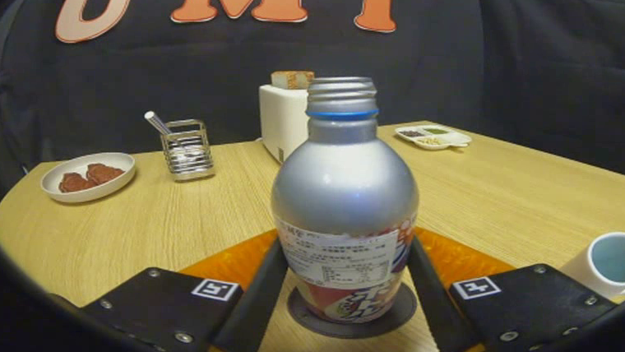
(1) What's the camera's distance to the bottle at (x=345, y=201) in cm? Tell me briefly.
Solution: About 9.2 cm.
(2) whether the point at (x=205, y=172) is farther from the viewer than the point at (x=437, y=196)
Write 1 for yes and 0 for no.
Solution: 1
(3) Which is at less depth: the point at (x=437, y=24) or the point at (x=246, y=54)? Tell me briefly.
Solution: The point at (x=246, y=54), it seems.
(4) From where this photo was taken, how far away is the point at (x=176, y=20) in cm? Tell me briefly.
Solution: It's about 39.1 cm away.
